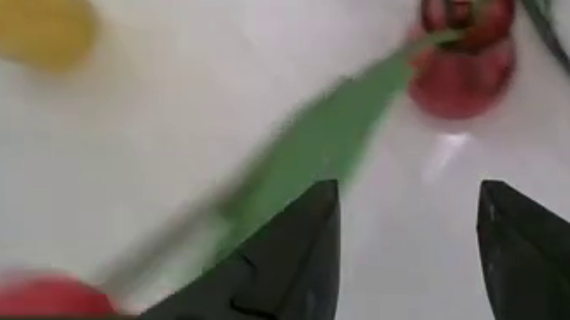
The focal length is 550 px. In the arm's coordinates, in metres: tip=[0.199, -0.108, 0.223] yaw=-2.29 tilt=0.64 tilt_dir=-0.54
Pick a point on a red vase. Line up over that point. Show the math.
Red vase: at (464, 59)
Going straight down, the gripper lands at: (430, 245)
Error right in the image: about 0.021 m
Error up in the image: about 0.090 m
Image right, in the arm's axes = (cos(yaw), sin(yaw)) = (cos(-2.29), sin(-2.29)) = (-0.659, -0.752)
Image up, in the arm's axes = (-sin(yaw), cos(yaw)) = (0.752, -0.659)
Move = error right * image right + error up * image up = 0.021 * (-0.659, -0.752) + 0.090 * (0.752, -0.659) = (0.054, -0.075) m
Target = tip + move = (0.199, -0.108) + (0.054, -0.075) = (0.253, -0.183) m
Length of the move = sqrt(0.054^2 + (-0.075)^2) = 0.092 m
Lined up before the move (within 0.02 m)? 0.092 >= 0.02, so no
